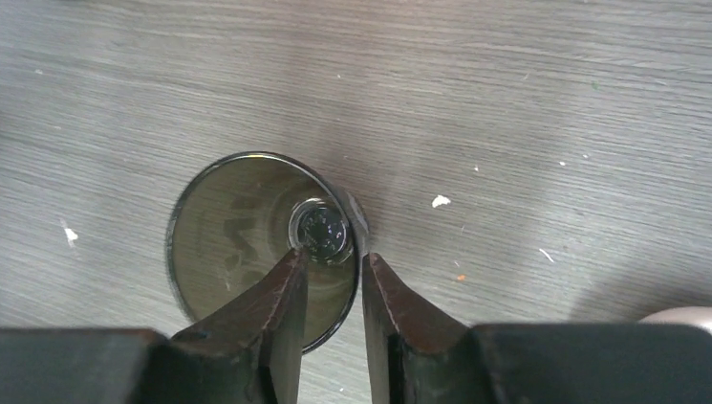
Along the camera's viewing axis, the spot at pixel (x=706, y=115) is 21.1 cm out.
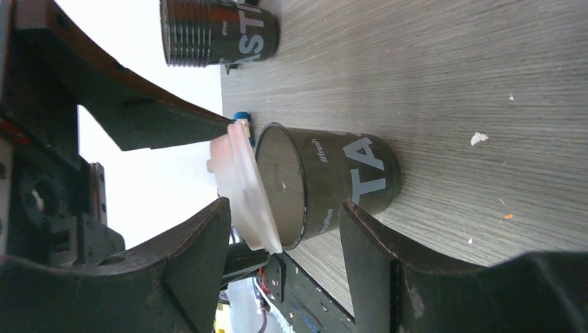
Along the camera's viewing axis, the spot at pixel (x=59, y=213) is 14.2 cm out.
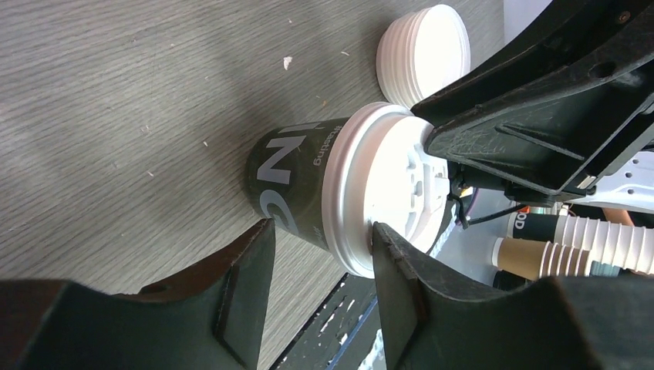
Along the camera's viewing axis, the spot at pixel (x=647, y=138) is 16.3 cm out.
